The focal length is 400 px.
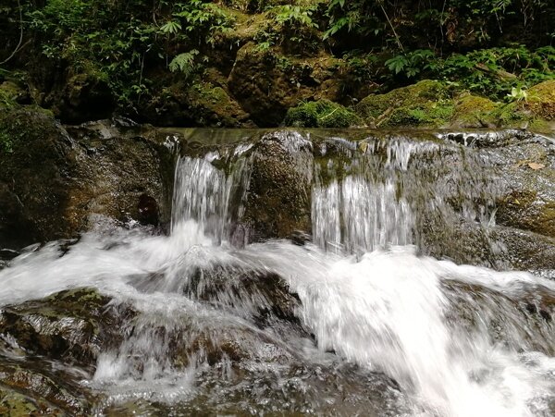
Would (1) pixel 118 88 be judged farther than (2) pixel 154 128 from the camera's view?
Yes

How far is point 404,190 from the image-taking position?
4.12 m

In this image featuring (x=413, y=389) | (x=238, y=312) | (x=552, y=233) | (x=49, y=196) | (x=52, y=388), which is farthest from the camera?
(x=49, y=196)

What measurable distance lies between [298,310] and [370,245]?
1300 millimetres

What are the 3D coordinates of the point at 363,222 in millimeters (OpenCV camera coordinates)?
(873, 142, 4117)

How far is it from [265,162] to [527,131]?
2.75 m

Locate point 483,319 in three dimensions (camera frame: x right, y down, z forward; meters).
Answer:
(1.51, 0.82, 2.97)

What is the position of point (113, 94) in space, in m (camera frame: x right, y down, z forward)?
(-2.85, -1.97, 7.00)

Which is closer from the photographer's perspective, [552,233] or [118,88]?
[552,233]

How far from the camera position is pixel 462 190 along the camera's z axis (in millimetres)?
4027

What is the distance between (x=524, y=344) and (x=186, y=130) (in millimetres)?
5153

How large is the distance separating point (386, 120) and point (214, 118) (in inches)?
117

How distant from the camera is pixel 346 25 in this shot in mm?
7145

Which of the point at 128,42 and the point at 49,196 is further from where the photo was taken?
the point at 128,42

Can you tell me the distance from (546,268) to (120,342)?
3548mm

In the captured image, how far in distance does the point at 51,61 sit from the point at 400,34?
20.3 feet

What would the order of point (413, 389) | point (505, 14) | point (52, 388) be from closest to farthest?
point (52, 388)
point (413, 389)
point (505, 14)

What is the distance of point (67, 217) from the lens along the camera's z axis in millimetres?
4676

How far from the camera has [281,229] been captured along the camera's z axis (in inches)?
166

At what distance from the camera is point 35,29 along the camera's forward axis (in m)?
7.49

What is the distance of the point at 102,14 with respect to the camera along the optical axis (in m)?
7.71

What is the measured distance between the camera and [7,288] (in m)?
3.51

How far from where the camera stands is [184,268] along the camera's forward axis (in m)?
3.55
